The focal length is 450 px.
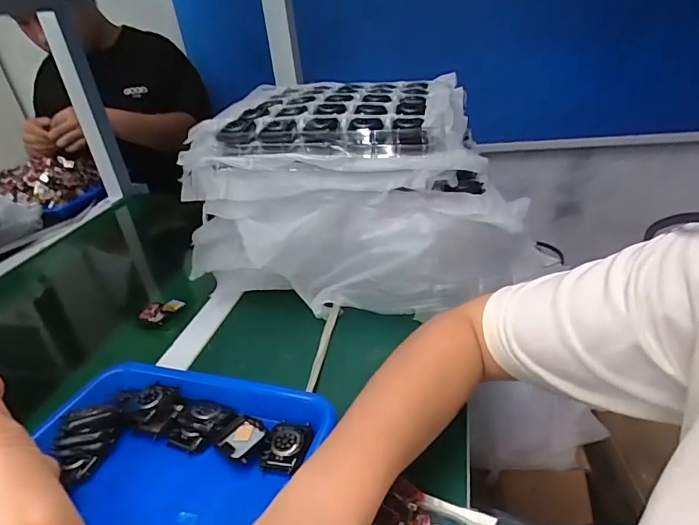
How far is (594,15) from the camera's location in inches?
31.43

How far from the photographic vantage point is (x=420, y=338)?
0.365 m

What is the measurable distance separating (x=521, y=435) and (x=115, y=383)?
636 mm

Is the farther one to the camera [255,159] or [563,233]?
[563,233]

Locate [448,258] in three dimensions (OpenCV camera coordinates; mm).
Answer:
(105, -5, 481)

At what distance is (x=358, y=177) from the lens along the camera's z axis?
466 mm

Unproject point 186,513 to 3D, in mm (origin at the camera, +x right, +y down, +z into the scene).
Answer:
(-117, 181, 327)

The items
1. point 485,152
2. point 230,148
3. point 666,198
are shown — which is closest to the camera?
point 230,148

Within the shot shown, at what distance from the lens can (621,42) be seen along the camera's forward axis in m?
0.877

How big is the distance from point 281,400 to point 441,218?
242 millimetres

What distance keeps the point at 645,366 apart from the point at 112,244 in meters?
1.022

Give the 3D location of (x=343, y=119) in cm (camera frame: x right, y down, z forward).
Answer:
(-0.6, -15.4, 48.7)

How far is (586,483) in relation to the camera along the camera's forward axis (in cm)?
75.7

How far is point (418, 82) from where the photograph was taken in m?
0.585

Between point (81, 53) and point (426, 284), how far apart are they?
78.2 centimetres

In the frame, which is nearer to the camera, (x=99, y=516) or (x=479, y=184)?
(x=99, y=516)

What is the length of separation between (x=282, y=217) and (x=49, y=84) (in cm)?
100.8

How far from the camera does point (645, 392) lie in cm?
27.4

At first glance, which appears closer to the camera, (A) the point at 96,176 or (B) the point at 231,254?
(B) the point at 231,254

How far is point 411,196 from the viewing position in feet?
1.555

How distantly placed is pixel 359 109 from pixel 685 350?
383 mm

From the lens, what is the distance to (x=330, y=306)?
520 mm

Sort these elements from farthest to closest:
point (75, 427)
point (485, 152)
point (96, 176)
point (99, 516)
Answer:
point (485, 152) → point (96, 176) → point (75, 427) → point (99, 516)
